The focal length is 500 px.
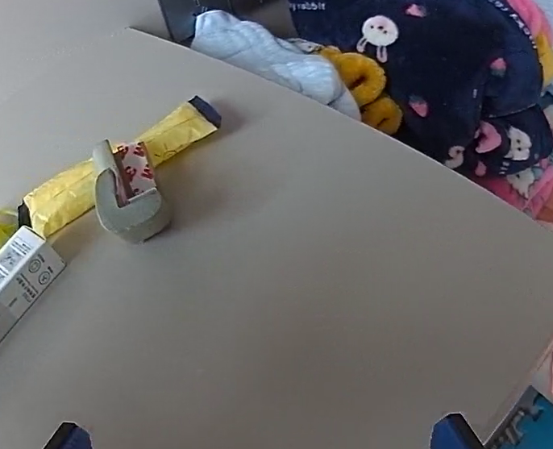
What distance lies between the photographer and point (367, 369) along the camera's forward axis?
8.09 inches

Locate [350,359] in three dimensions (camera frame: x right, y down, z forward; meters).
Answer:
(0.033, 0.059, 0.210)

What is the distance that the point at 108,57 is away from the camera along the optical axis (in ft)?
1.496

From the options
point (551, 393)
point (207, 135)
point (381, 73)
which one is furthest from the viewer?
point (551, 393)

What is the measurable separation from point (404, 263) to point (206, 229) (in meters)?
0.109

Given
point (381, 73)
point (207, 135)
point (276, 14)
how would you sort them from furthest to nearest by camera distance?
1. point (276, 14)
2. point (381, 73)
3. point (207, 135)

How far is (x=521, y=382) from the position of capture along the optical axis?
0.622ft

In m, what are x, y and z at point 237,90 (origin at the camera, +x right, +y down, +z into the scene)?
(-0.029, -0.101, 0.363)

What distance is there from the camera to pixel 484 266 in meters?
0.229

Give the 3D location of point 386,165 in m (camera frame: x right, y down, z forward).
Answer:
(0.064, -0.035, 0.285)

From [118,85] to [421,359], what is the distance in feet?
1.116

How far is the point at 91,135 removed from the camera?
0.364 meters

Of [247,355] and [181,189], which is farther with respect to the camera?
[181,189]

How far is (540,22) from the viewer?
445 millimetres

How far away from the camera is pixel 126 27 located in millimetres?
500

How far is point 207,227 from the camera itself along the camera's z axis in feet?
0.906

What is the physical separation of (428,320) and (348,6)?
15.36 inches

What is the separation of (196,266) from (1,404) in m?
0.131

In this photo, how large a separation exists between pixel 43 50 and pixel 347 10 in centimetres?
31.6

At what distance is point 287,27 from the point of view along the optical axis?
635 millimetres

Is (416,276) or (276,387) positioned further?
(416,276)

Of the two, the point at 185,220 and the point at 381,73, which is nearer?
the point at 185,220

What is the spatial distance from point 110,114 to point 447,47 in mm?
303
